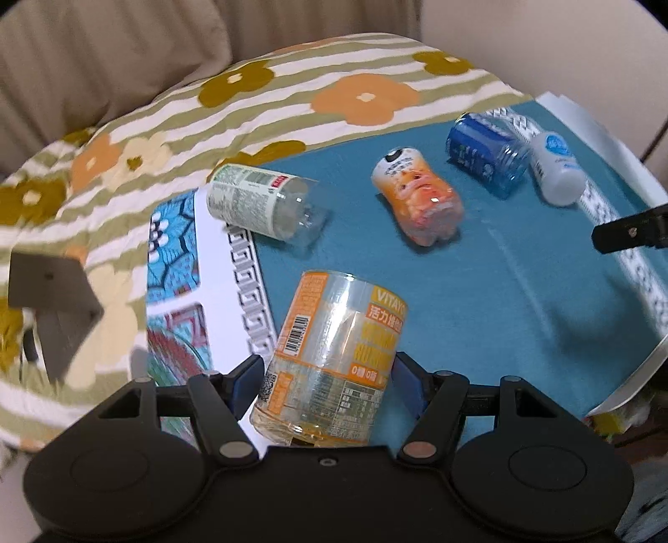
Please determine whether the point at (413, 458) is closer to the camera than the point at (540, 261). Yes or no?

yes

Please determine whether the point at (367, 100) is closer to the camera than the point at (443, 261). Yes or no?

no

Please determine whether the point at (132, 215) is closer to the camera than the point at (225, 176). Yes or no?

no

